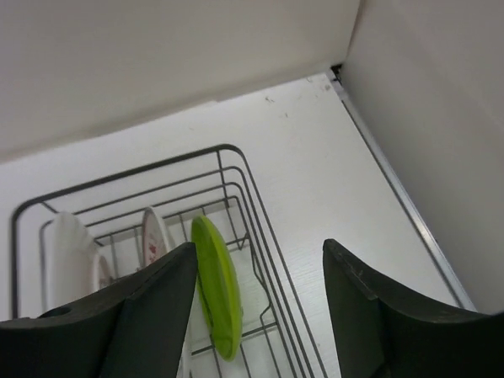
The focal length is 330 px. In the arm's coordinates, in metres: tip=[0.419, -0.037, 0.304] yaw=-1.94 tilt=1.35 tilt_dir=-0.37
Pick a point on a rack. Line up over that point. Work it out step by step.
Rack: pixel (278, 368)
Where the gripper would land: (272, 326)
Offset right in the image ≈ 0.007 m
Offset up in the image ≈ -0.045 m
Image right, in the arm's axes = (cos(yaw), sin(yaw)) = (cos(-1.94), sin(-1.94)) = (-0.361, -0.933)
Image up, in the arm's axes = (-sin(yaw), cos(yaw)) = (0.933, -0.361)
Move = offset right · image right + offset up · image up = 0.007 · (-0.361, -0.933) + (-0.045) · (0.933, -0.361) = (-0.045, 0.010) m
New position = tip + move = (0.419, -0.037) + (-0.045, 0.010) = (0.374, -0.027) m
Distance to move = √((-0.045)² + 0.010²) = 0.046 m
Already lined up (within 0.02 m)? 0.046 ≥ 0.02, so no
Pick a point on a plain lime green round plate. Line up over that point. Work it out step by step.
Plain lime green round plate: pixel (217, 288)
Where the gripper would land: (272, 326)
Offset right in the image ≈ -0.047 m
Offset up in the image ≈ 0.020 m
Image right, in the arm's axes = (cos(yaw), sin(yaw)) = (cos(-1.94), sin(-1.94)) = (-0.361, -0.933)
Image up, in the arm's axes = (-sin(yaw), cos(yaw)) = (0.933, -0.361)
Move = offset right · image right + offset up · image up = -0.047 · (-0.361, -0.933) + 0.020 · (0.933, -0.361) = (0.036, 0.037) m
New position = tip + move = (0.419, -0.037) + (0.036, 0.037) = (0.455, 0.000) m
Distance to move = √(0.036² + 0.037²) = 0.052 m
Already lined up (within 0.02 m)? 0.052 ≥ 0.02, so no
